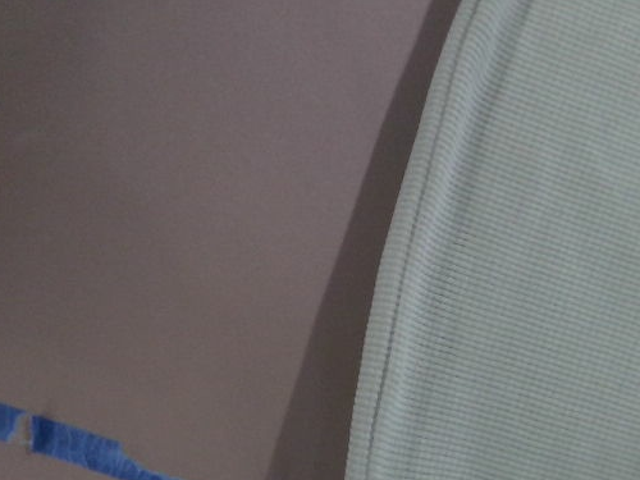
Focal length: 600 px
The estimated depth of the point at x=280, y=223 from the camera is 180 mm.
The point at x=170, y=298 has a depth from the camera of 175 mm.
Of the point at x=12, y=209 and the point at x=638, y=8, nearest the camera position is the point at x=12, y=209.
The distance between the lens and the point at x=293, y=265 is 180 mm.
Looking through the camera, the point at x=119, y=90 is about 175 mm away.
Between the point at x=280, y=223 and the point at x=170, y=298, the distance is 40 mm.
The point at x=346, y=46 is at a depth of 184 mm.
